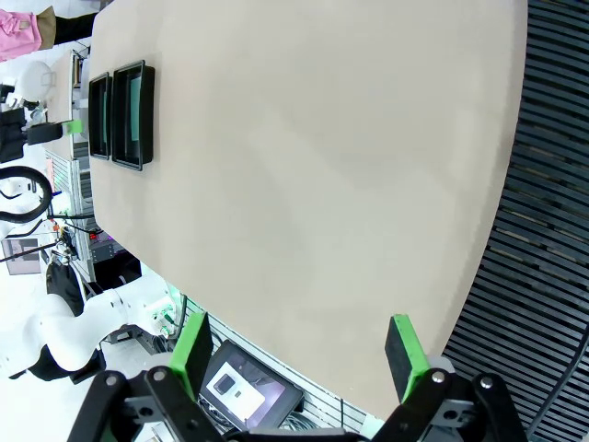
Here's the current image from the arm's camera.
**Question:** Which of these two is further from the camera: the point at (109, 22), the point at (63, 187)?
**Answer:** The point at (63, 187)

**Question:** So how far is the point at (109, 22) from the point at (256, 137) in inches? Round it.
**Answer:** ~23 inches

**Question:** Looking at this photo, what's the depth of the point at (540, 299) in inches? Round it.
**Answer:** ~8 inches

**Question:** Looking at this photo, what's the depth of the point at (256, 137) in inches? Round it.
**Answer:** ~14 inches

